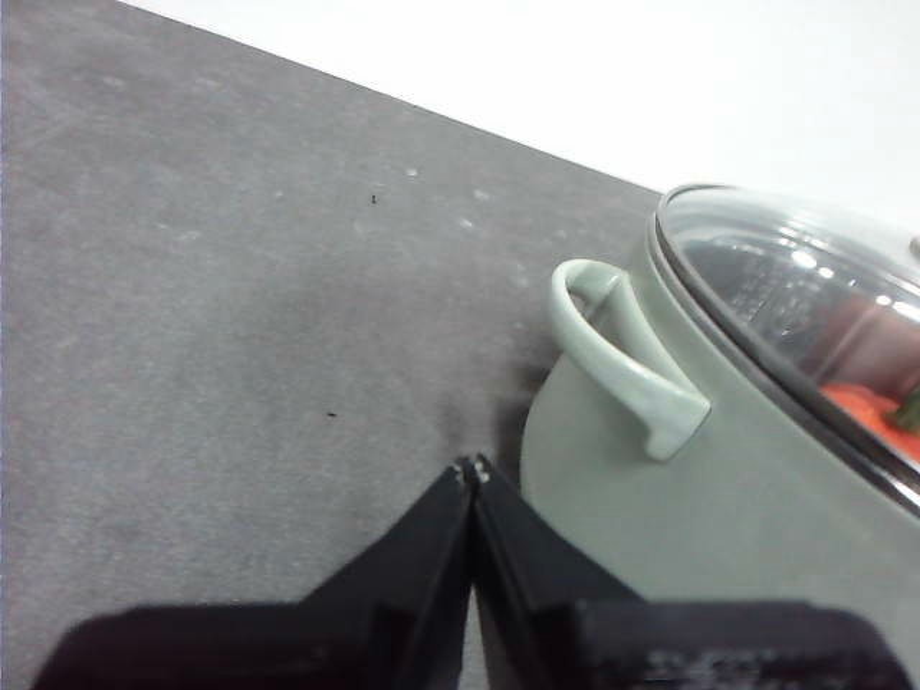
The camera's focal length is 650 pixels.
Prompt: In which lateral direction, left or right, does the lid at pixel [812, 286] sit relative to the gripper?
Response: right

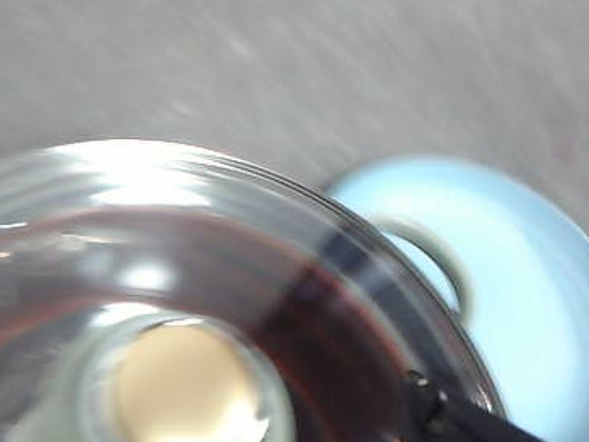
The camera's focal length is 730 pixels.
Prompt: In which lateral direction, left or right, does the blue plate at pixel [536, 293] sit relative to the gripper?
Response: right

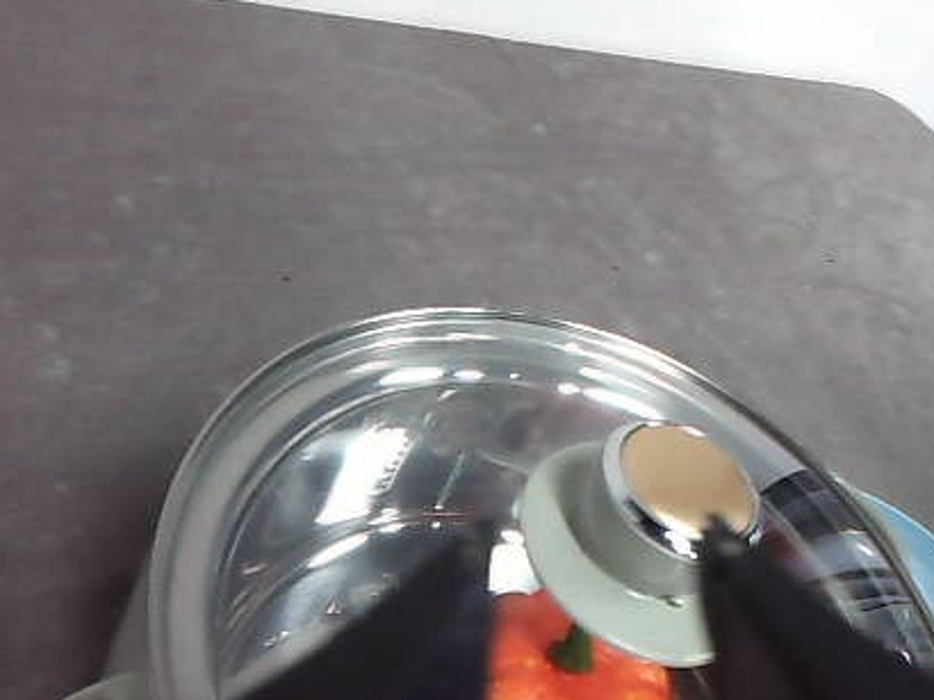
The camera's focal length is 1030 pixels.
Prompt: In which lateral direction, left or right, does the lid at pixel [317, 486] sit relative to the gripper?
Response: left

